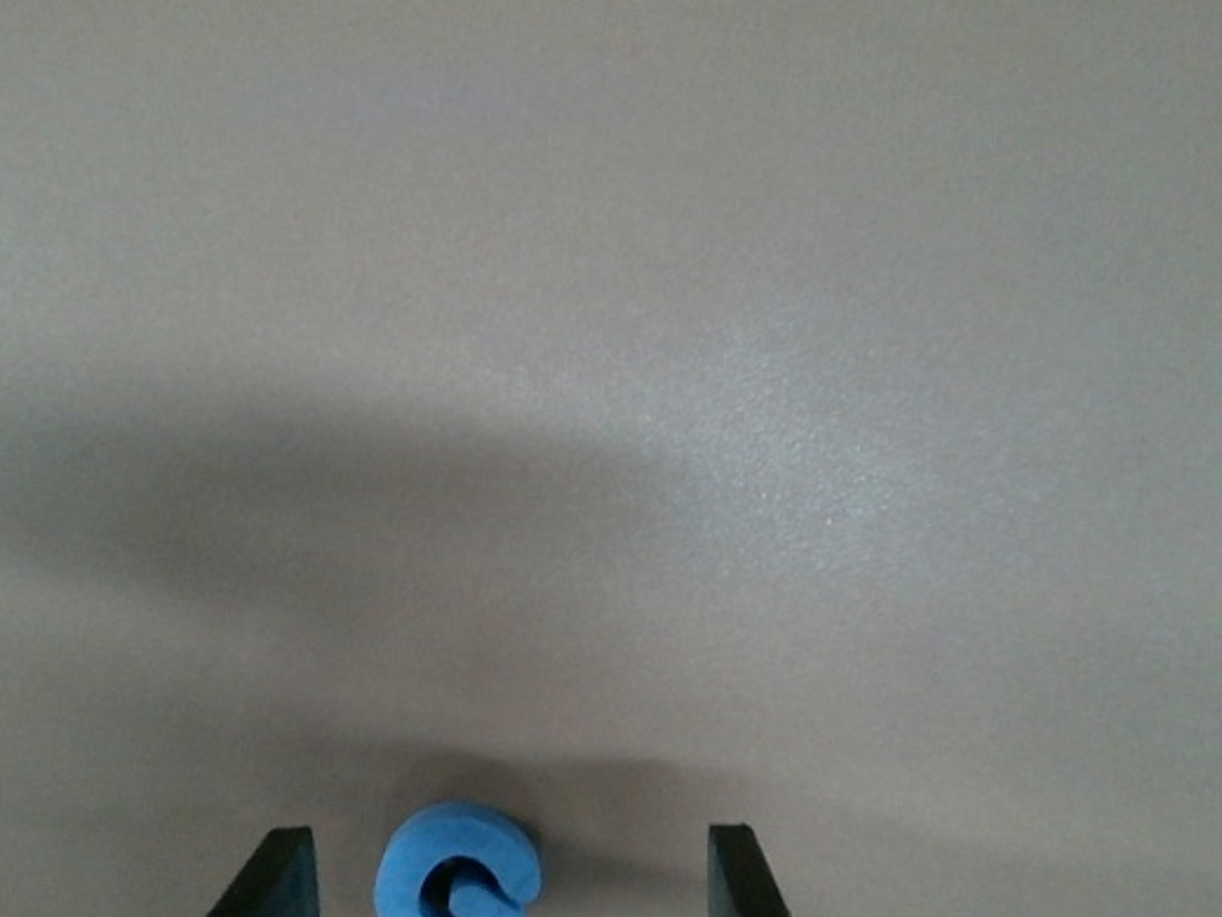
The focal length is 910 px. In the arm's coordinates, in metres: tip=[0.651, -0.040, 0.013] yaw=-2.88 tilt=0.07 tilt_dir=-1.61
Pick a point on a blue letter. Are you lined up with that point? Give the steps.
Blue letter: pixel (454, 889)
Spot straight below the gripper: (513, 833)
Error right in the image: about -0.011 m
Error up in the image: about -0.011 m
Image right, in the arm's axes = (cos(yaw), sin(yaw)) = (cos(-2.88), sin(-2.88)) = (-0.966, -0.259)
Image up, in the arm's axes = (-sin(yaw), cos(yaw)) = (0.259, -0.966)
Move = error right * image right + error up * image up = -0.011 * (-0.966, -0.259) + (-0.011) * (0.259, -0.966) = (0.008, 0.013) m
Target = tip + move = (0.651, -0.040) + (0.008, 0.013) = (0.659, -0.027) m
Length of the move = sqrt(0.008^2 + 0.013^2) = 0.015 m
Lined up (within 0.02 m)? 0.015 < 0.02, so yes
